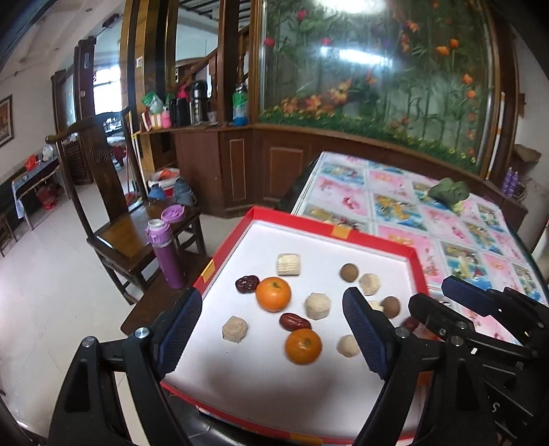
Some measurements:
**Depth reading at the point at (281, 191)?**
157.2 centimeters

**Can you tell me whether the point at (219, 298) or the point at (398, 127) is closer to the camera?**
the point at (219, 298)

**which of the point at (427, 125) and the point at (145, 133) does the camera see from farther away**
the point at (145, 133)

